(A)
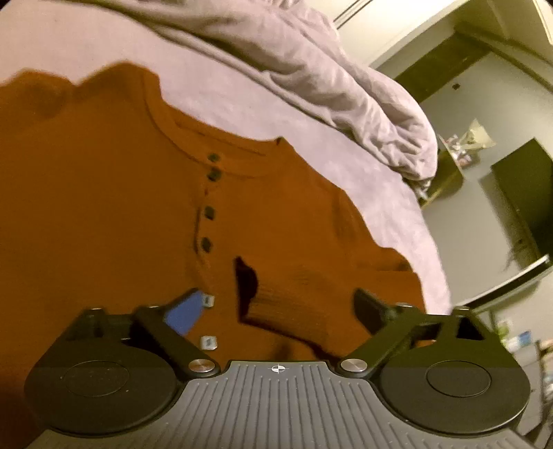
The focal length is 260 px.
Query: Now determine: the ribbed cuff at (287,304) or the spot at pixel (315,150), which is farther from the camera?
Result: spot at pixel (315,150)
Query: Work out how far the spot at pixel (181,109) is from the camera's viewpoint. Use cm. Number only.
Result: 25
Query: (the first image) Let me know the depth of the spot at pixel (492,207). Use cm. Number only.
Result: 154
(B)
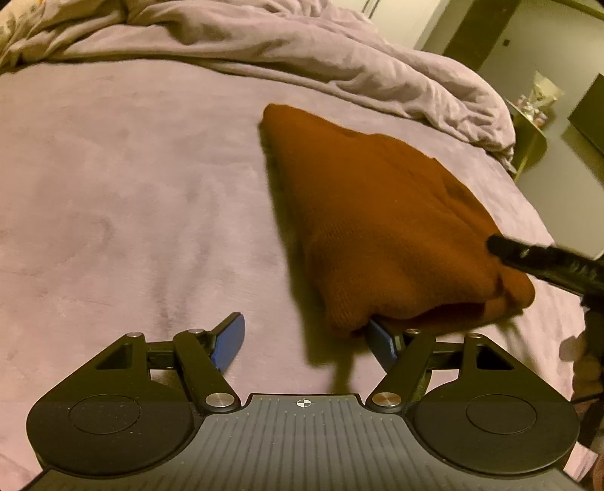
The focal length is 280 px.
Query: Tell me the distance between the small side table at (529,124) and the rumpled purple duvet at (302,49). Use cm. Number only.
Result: 211
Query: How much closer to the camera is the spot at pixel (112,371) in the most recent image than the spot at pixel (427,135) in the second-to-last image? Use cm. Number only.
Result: 60
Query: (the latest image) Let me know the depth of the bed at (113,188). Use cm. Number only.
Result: 19
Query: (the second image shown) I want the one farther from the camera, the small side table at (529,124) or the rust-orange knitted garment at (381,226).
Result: small side table
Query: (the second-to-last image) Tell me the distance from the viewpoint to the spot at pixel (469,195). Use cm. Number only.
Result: 176
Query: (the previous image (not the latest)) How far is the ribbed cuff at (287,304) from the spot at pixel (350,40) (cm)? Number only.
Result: 216
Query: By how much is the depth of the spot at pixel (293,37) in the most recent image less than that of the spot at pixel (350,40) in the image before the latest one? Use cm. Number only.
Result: 118
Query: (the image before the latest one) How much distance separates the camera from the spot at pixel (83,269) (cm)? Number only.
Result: 11
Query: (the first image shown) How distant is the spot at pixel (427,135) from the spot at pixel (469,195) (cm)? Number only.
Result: 162
